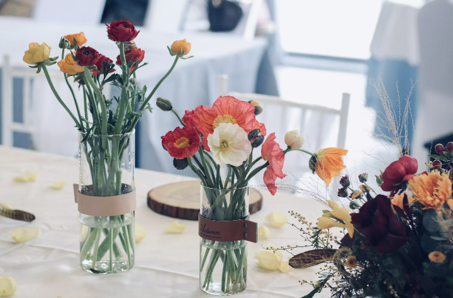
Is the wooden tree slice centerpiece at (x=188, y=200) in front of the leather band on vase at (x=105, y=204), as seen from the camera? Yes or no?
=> No.
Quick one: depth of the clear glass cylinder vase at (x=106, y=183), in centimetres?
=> That's 124.1 centimetres.
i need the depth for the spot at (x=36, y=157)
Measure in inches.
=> Roughly 76.3 inches from the viewpoint.
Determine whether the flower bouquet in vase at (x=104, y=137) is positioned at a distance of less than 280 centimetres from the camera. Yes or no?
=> Yes.
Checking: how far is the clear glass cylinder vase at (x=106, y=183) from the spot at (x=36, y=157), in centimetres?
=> The distance is about 76.0 centimetres.
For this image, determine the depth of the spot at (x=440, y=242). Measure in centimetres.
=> About 95.9 centimetres.
